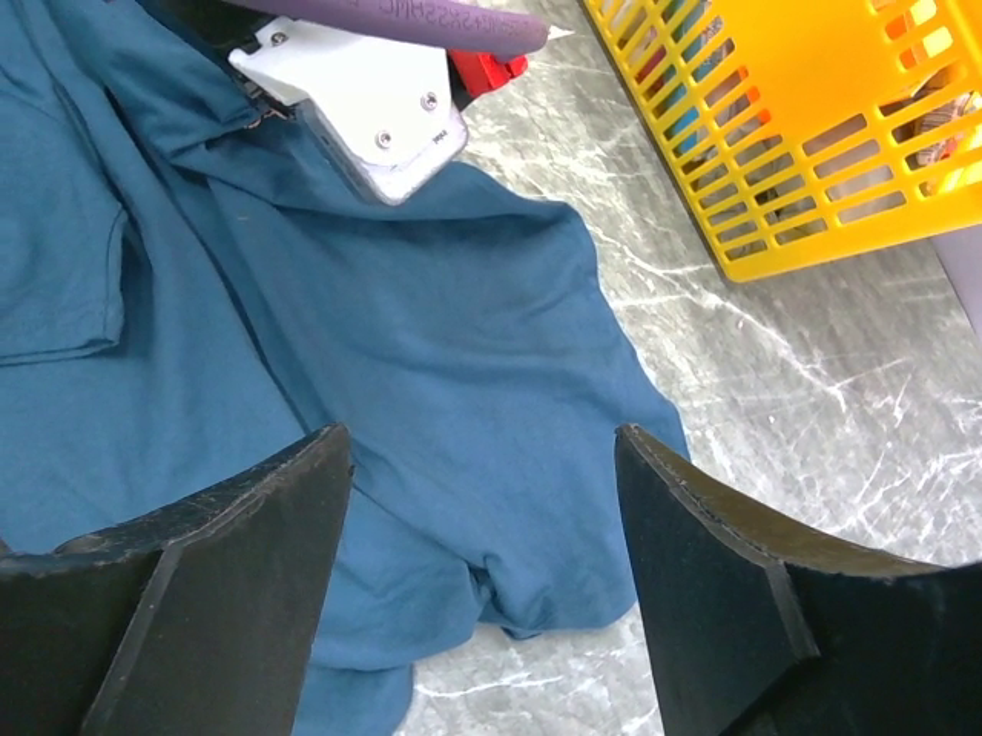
the blue cloth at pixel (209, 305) lateral side relative to the gripper: Left
the blue cloth depth along approach from fingertips: 140 mm
